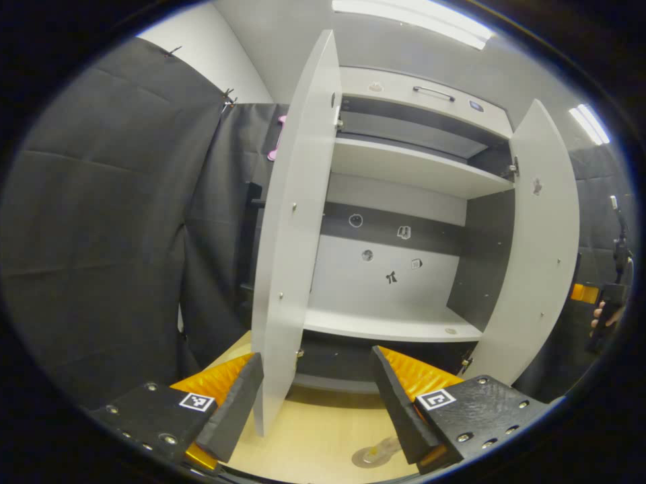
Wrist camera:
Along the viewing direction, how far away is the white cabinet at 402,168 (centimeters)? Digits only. 54.8
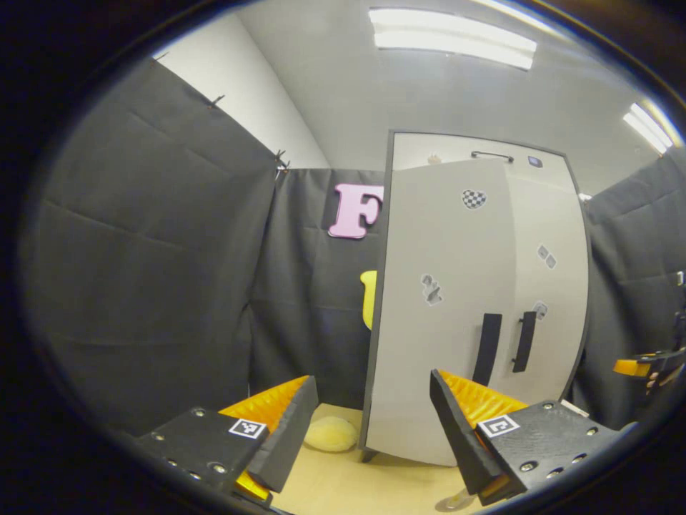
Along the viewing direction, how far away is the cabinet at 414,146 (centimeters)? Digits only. 55.1
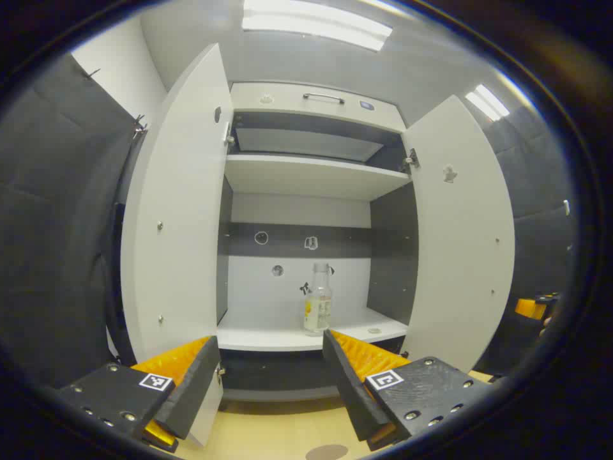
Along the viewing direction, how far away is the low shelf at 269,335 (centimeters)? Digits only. 43.9
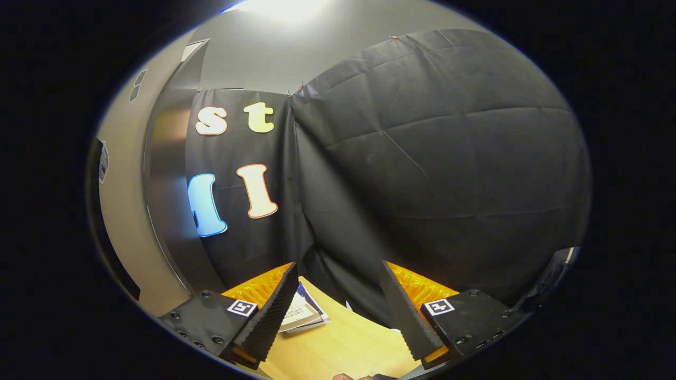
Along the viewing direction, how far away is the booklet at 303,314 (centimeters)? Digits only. 38.7
